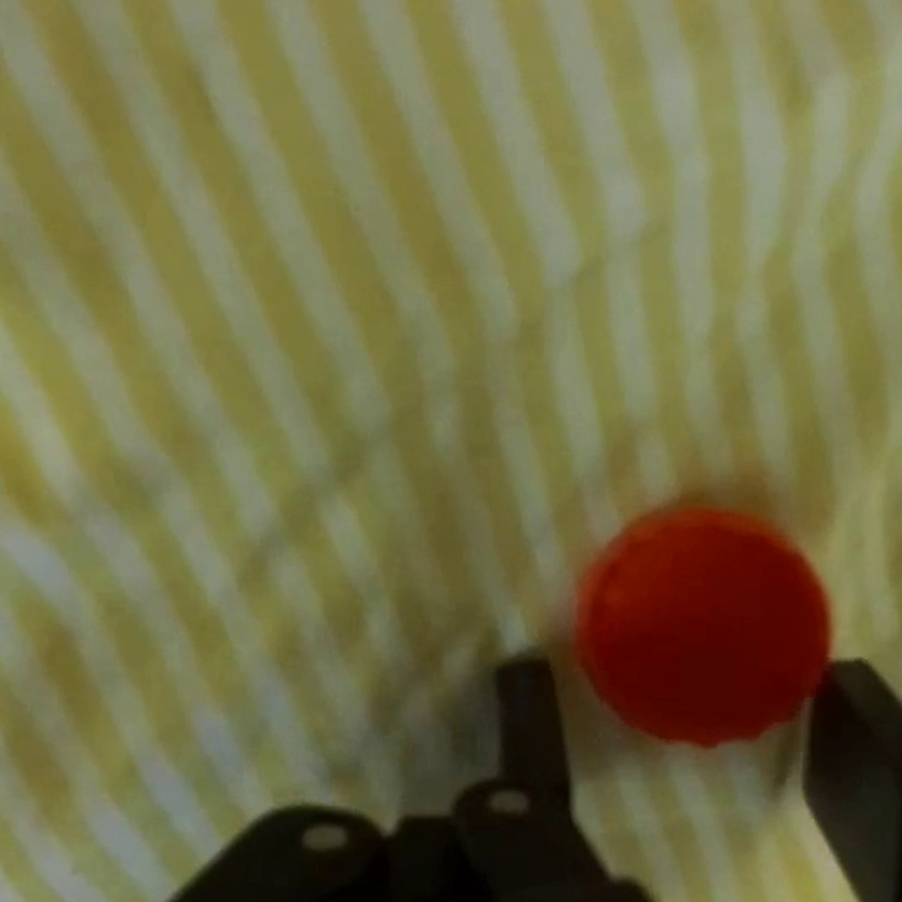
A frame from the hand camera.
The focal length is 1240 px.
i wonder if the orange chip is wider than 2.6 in no
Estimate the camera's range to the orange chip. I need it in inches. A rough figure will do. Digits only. 6
